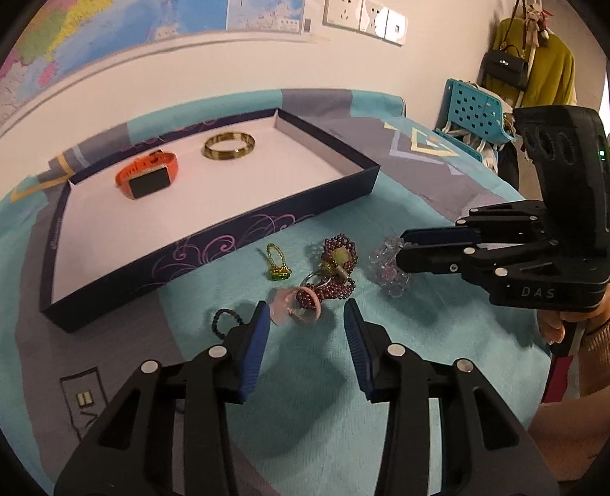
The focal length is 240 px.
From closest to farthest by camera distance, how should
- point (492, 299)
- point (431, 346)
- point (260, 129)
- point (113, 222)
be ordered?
point (492, 299), point (431, 346), point (113, 222), point (260, 129)

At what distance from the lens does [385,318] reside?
13.8 cm

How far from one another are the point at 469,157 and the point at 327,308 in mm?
440

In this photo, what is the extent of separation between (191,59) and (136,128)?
0.418 ft

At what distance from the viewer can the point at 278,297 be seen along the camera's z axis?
13.9cm

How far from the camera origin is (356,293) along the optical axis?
0.148m

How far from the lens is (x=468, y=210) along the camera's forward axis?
225 millimetres

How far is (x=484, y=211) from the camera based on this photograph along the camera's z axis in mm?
144

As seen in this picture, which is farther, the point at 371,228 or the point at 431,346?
the point at 371,228

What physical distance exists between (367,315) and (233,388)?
0.098 m

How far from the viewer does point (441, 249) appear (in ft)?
0.413

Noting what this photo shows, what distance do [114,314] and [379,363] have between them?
156mm

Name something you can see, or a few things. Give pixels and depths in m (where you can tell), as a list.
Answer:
- clear crystal bracelet (390,275)
- pink bracelet (300,305)
- navy box (212,244): 0.140 m
- orange smartwatch (147,177): 0.174 m
- mottled yellow bangle (229,146)
- teal perforated chair (476,110): 0.543 m

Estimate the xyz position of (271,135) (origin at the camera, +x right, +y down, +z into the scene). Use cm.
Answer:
(-4.4, -14.9, 28.6)

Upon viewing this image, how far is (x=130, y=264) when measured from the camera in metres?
0.107

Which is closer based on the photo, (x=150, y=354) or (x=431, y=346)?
(x=150, y=354)

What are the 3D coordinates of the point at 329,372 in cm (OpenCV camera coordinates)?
(1.3, 6.7, 11.4)

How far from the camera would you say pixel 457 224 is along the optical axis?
14.6 cm
